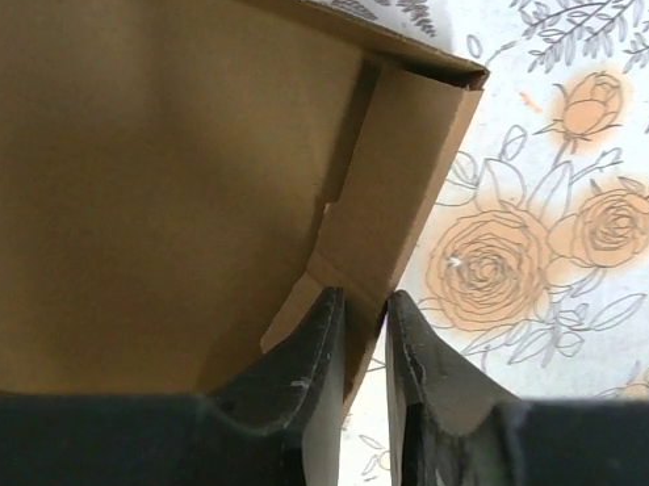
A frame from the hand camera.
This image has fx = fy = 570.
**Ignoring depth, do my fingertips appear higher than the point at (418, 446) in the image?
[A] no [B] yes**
[B]

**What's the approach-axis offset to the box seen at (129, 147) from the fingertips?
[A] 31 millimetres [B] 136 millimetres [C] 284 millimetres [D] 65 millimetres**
[A]

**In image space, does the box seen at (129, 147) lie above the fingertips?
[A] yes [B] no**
[A]

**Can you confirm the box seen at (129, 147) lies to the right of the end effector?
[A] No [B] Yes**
[A]

